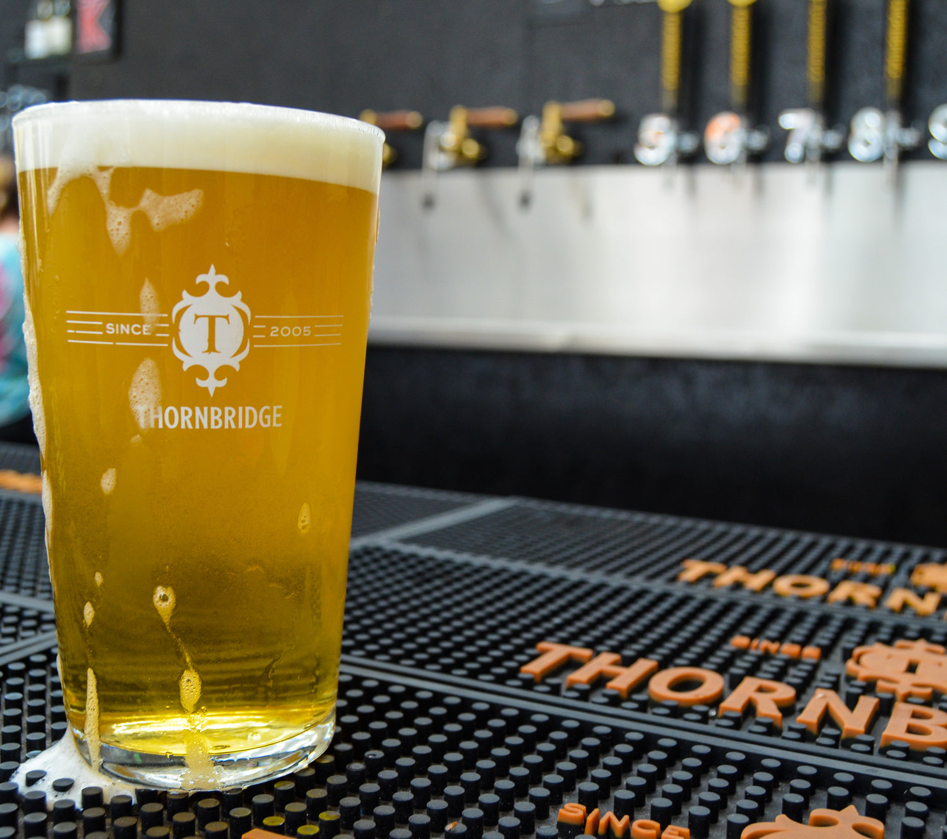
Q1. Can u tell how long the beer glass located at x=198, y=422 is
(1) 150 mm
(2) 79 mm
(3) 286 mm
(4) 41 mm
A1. 1

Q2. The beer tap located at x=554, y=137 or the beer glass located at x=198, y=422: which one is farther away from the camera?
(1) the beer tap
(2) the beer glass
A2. 1

